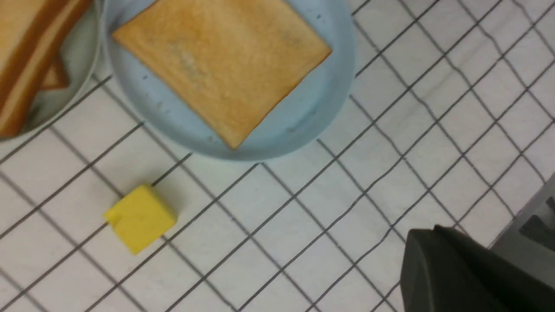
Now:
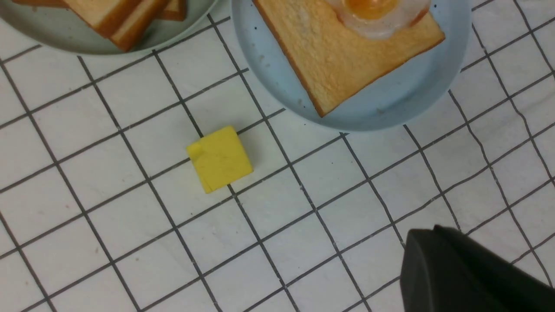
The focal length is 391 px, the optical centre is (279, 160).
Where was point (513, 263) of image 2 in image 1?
hidden
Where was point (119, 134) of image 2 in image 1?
[36, 211]
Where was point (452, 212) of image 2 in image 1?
[377, 207]
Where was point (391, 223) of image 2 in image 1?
[323, 231]
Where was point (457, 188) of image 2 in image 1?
[377, 185]
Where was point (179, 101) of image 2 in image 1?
[87, 166]
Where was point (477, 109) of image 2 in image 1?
[380, 107]
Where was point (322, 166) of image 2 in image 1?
[246, 194]
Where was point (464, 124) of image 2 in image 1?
[371, 124]
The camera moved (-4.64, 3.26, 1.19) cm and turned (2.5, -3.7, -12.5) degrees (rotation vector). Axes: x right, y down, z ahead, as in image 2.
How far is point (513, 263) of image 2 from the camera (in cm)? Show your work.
Same point in image 1: hidden, so can't triangulate
Estimated depth ≈ 32.3 cm
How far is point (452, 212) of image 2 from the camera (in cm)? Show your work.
Same point in image 1: (377, 207)
Lens distortion: small
With the camera's turn undone = (377, 207) rotated by (-2.5, 3.7, 12.5) degrees = (390, 249)
Parallax in x = 390 − 452 = -62 px
Pixels from centre = 390 − 279 = 111 px
Depth = (focal length × move right − pixels from centre × move ahead) ÷ parallax = (391 × (-4.64) − 111 × 1.19) ÷ (-62) = (-1814.24 − 132.09) ÷ (-62) = -1946.33 ÷ (-62) = 31.4 cm
